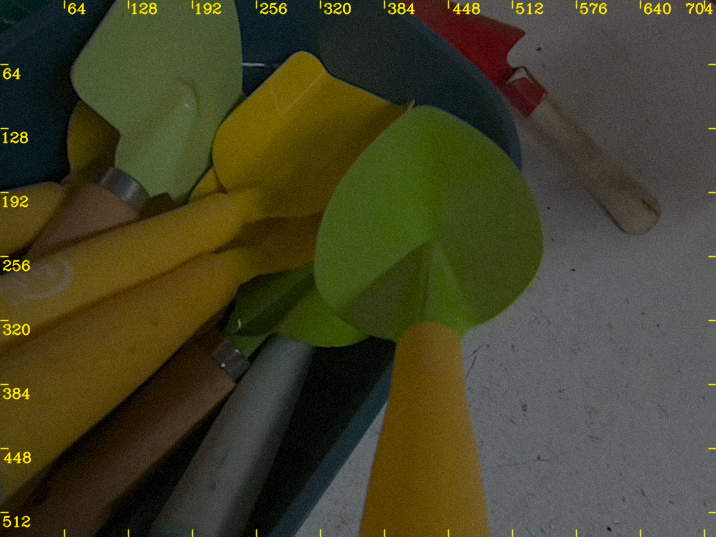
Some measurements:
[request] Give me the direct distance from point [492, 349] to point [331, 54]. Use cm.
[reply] 15.2 cm
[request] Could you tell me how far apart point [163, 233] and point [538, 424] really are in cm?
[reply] 17.7 cm
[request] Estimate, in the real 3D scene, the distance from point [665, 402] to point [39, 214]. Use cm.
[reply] 28.4 cm
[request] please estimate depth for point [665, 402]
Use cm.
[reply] 29.2 cm
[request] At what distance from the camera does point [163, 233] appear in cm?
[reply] 20.9 cm
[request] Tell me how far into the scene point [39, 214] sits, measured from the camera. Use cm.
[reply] 21.5 cm
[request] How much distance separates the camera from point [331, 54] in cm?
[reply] 29.9 cm
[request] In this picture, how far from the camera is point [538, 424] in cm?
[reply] 27.1 cm
